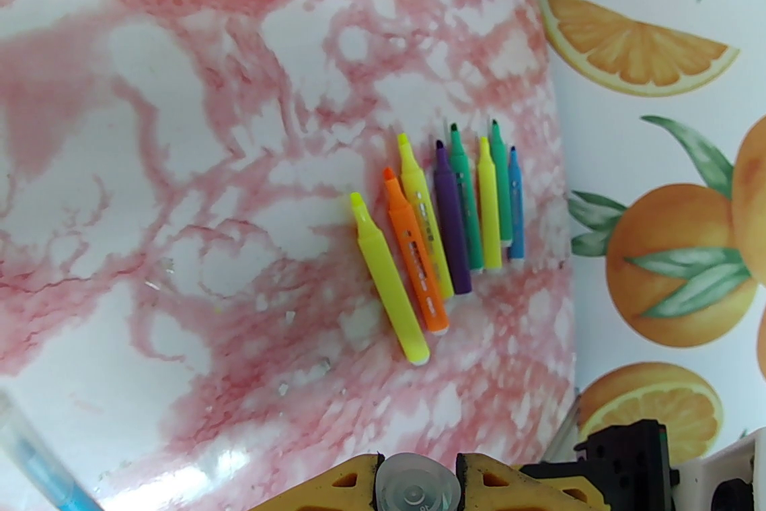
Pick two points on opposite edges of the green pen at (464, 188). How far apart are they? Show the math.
Actual size ≈ 12.0 cm
Edge pixels: (452, 124), (480, 271)
Size in the image = √((480 − 452)² + (271 − 124)²) = 150 px
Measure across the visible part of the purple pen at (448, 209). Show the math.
Actual size ≈ 11.6 cm
Edge pixels: (438, 140), (462, 294)
Size in the image = √((462 − 438)² + (294 − 140)²) = 156 px
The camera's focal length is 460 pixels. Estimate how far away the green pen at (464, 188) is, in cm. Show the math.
Depth = focal length × actual size / size in the image = 460 × 12.0 / 150 = 36.8 cm
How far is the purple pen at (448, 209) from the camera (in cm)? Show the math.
Depth = focal length × actual size / size in the image = 460 × 11.6 / 156 = 34.2 cm
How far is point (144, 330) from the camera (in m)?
0.15
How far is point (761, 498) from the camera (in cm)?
7.1
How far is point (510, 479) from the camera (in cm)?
7.7
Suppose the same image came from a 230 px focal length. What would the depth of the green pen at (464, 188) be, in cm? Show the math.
Depth = focal length × actual size / size in the image = 230 × 12.0 / 150 = 18.4 cm
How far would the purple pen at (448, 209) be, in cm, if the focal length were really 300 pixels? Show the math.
Depth = focal length × actual size / size in the image = 300 × 11.6 / 156 = 22.3 cm
